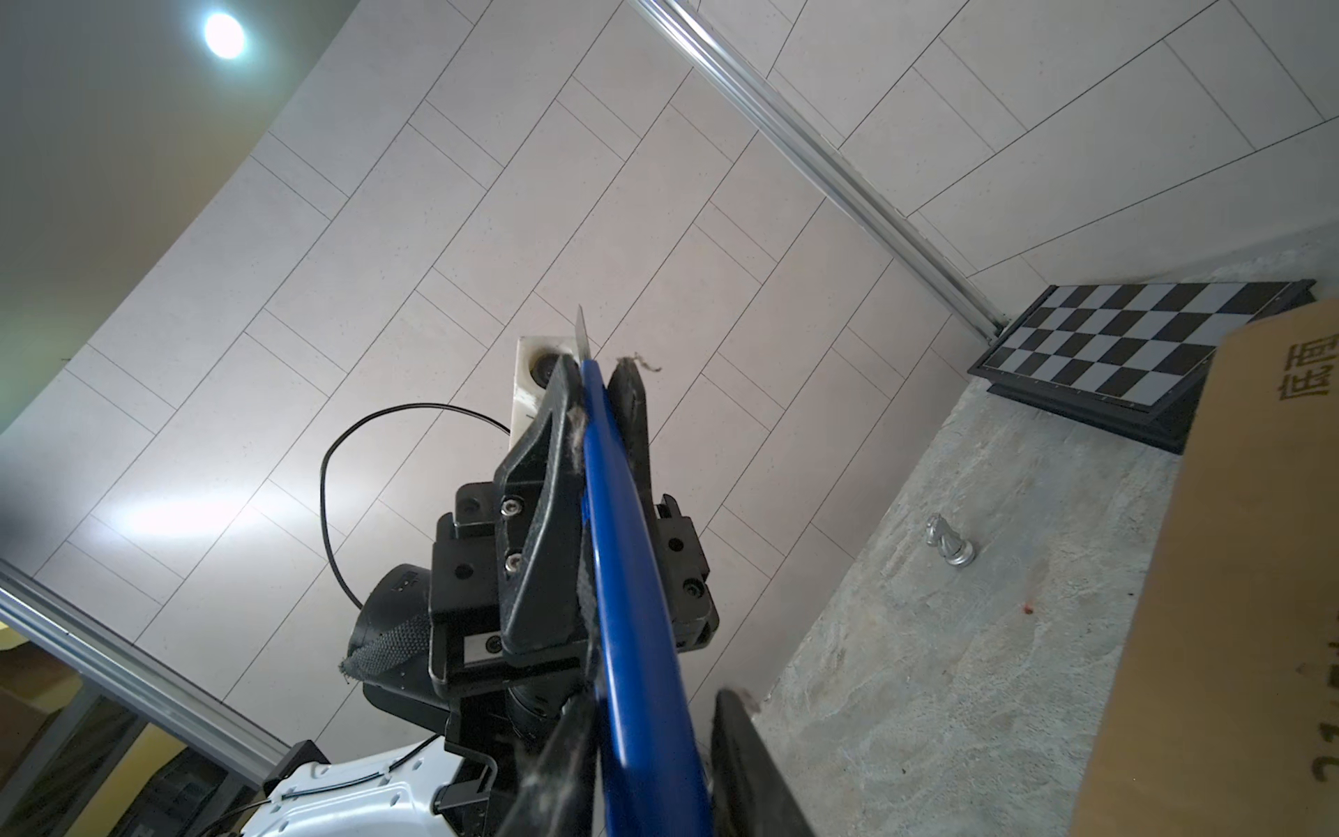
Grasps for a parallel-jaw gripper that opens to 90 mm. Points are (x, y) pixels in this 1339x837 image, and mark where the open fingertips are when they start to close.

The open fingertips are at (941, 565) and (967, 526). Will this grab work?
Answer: Yes

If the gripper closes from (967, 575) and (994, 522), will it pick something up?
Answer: No

